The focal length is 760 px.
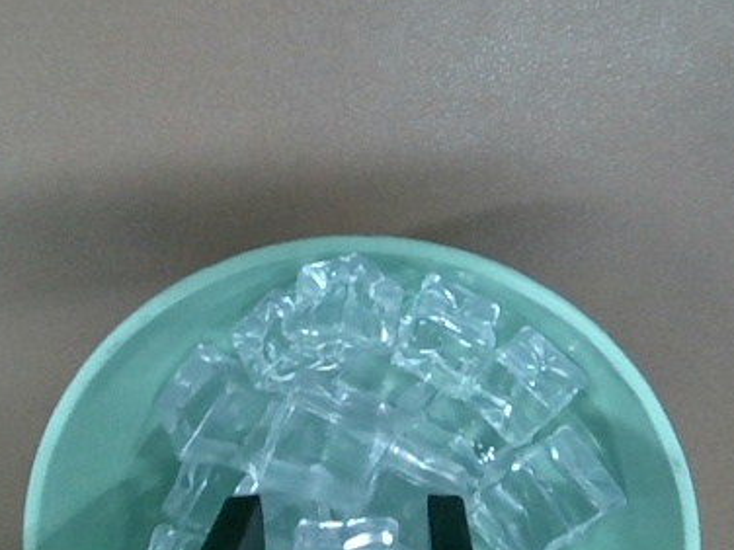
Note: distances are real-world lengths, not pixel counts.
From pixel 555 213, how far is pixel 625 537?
7.8 centimetres

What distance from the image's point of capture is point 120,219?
0.649 feet

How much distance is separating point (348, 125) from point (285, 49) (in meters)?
0.024

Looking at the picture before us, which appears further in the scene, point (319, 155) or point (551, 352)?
point (319, 155)

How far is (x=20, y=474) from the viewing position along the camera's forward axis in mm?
213

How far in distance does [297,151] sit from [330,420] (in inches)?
2.65

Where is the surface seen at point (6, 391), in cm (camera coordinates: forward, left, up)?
(20.9, 9.8, -3.2)

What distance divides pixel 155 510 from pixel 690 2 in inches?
6.97

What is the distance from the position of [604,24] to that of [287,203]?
0.090 m

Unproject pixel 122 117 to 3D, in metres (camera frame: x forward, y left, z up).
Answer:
(0.193, 0.062, 0.040)

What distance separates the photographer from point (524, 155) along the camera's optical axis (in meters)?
0.188

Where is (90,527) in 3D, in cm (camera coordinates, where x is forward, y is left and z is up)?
(16.9, 6.1, -5.6)

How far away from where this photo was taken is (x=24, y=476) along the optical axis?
8.38 inches

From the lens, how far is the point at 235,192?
0.194 metres

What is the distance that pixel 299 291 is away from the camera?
17.1cm

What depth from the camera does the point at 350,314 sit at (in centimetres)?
17.3

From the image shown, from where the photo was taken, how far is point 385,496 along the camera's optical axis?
0.179m

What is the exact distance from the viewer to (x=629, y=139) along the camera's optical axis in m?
0.186

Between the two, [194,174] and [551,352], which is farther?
[194,174]

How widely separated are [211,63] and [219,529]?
11.1 centimetres
